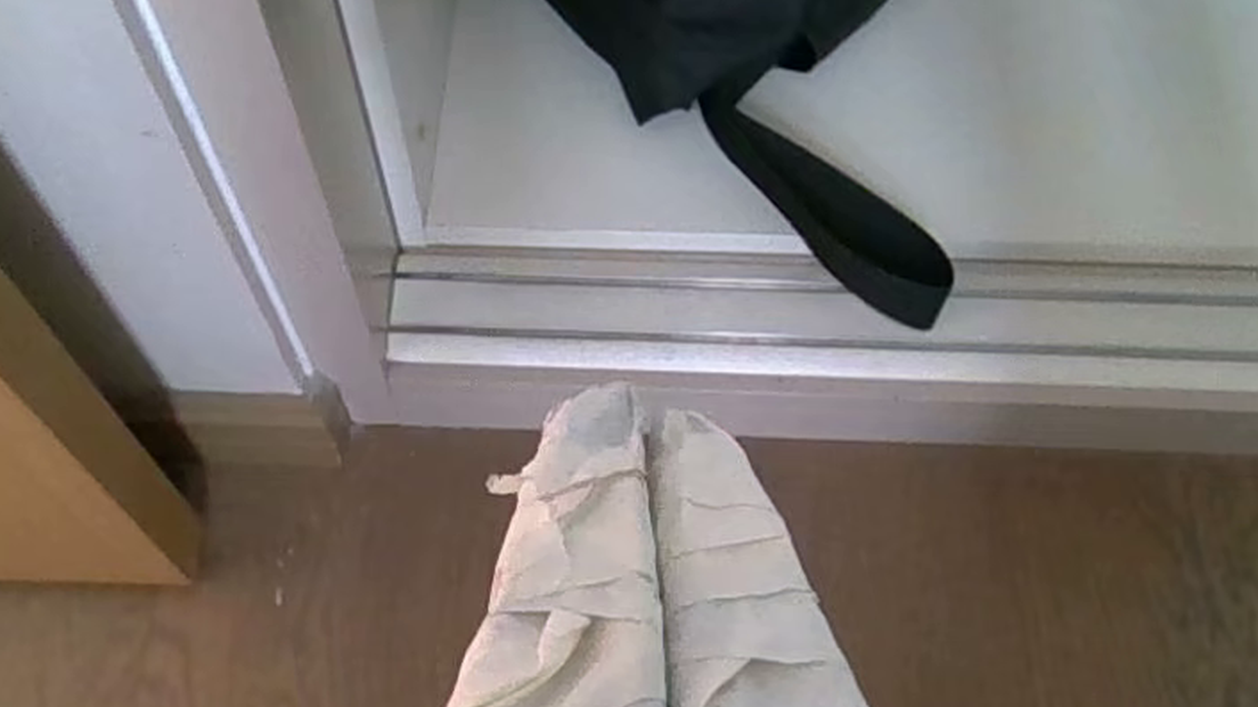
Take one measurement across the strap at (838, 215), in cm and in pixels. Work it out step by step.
True span ≈ 21.1 cm
Endpoints: (706, 94), (940, 309)
Apparent span = √((940 - 706)² + (309 - 94)²) = 318 px
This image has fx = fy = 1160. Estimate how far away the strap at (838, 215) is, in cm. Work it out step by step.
Distance = focal length · true span / apparent span = 1160 · 21.1 / 318 = 77.0 cm
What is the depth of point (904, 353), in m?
0.732
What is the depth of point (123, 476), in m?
0.651
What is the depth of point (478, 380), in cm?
76.2
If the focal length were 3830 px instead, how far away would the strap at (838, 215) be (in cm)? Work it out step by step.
Distance = focal length · true span / apparent span = 3830 · 21.1 / 318 = 254.1 cm
